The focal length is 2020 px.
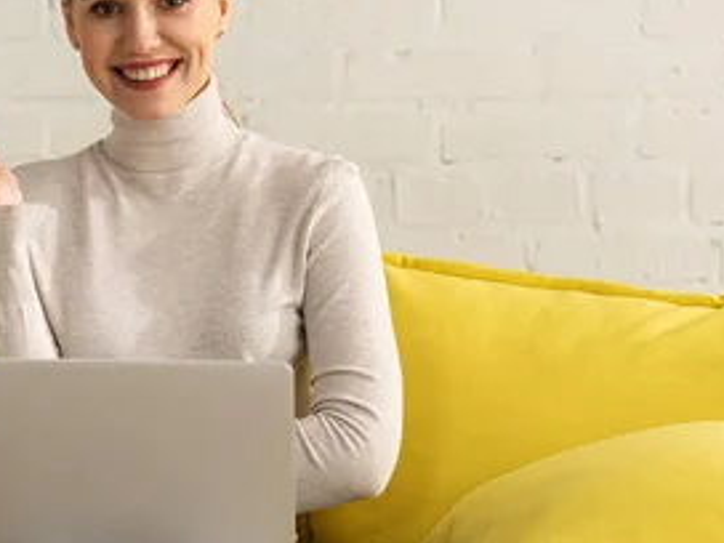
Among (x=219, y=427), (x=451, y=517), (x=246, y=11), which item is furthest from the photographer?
(x=246, y=11)

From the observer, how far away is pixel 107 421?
5.74 feet

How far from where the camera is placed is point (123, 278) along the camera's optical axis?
221 cm

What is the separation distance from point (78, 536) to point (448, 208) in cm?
129

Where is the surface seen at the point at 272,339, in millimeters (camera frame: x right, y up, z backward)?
(-95, -73, -2159)

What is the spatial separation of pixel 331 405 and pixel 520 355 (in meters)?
0.29

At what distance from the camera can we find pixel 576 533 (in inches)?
76.0

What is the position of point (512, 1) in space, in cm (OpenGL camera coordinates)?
(22, 40, -300)

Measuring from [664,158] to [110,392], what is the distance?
1463 mm

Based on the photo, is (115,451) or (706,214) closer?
(115,451)

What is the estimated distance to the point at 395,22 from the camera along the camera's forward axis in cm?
300

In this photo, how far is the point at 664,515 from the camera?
1937 millimetres

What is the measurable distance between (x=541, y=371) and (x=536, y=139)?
0.80m

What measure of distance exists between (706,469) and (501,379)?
0.36m

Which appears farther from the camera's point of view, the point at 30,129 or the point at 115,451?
the point at 30,129

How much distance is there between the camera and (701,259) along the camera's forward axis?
3.02m

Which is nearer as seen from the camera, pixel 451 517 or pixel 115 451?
pixel 115 451

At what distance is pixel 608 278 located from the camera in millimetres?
3013

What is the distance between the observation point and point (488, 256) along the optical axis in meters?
3.02

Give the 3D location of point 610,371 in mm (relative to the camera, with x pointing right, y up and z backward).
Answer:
(278, -111, -2269)

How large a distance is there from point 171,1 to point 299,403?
1.53 ft

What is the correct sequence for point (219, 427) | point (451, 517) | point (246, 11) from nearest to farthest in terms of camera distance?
1. point (219, 427)
2. point (451, 517)
3. point (246, 11)

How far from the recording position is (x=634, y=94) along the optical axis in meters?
3.01
